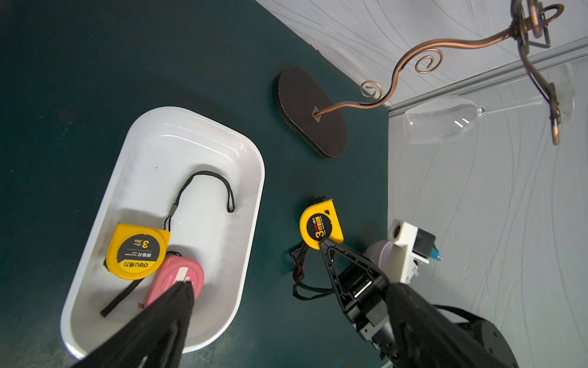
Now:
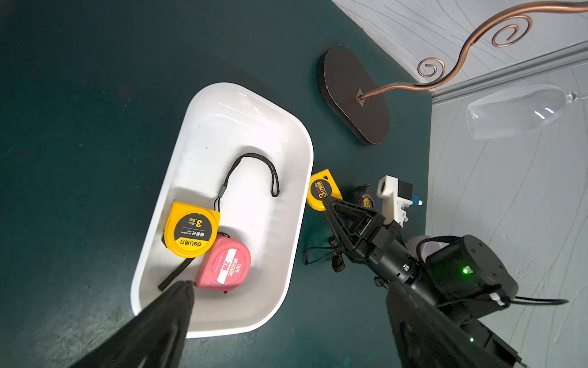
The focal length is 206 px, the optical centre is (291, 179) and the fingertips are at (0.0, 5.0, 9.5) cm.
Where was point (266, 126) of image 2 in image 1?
[221, 144]
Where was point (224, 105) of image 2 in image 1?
[175, 126]
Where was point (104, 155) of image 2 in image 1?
[39, 179]
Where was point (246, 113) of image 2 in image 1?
[199, 133]
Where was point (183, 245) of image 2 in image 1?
[128, 267]
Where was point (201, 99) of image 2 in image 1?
[146, 122]
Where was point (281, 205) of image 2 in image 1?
[237, 220]
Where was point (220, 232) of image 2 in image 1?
[170, 252]
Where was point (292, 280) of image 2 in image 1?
[245, 294]
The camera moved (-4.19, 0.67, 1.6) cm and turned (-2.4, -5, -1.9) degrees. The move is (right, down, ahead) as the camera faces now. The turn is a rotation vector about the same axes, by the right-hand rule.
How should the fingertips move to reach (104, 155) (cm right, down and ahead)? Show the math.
Match in image 1: (39, 179)
Lens distortion: small
With the camera's turn undone = (39, 179) rotated by (2.4, 5, 1.9) degrees = (80, 163)
Parallax in x = 80 − 104 = -24 px
Pixels from centre = 80 − 291 = -211 px
Depth = (focal length × move right − pixels from centre × move ahead) / parallax = (206 × (-4.19) − (-211) × 1.6) / (-24) = (-863.14 − (-337.6)) / (-24) = -525.54 / (-24) = 21.9 cm
Right of the camera ≈ -19.9 cm
Down from the camera ≈ -2.4 cm
Offset = (right, down, depth) − fingertips = (-19.9, -2.4, 21.9) − (0.0, 5.0, 9.5) = (-19.9, -7.4, 12.4) cm
Between the fingers? no
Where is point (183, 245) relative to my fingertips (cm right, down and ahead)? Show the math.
Match in image 1: (128, 267)
Lens distortion: small
With the camera's turn undone = (128, 267) rotated by (2.4, 5, 1.9) degrees = (155, 247)
Parallax in x = 155 − 183 = -28 px
Pixels from centre = 155 − 291 = -136 px
Depth = (focal length × move right − pixels from centre × move ahead) / parallax = (206 × (-4.19) − (-136) × 1.6) / (-28) = (-863.14 − (-217.6)) / (-28) = -645.54 / (-28) = 23.1 cm
Right of the camera ≈ -12.1 cm
Down from the camera ≈ 7.0 cm
Offset = (right, down, depth) − fingertips = (-12.1, 7.0, 23.1) − (0.0, 5.0, 9.5) = (-12.1, 2.0, 13.6) cm
Between the fingers? no
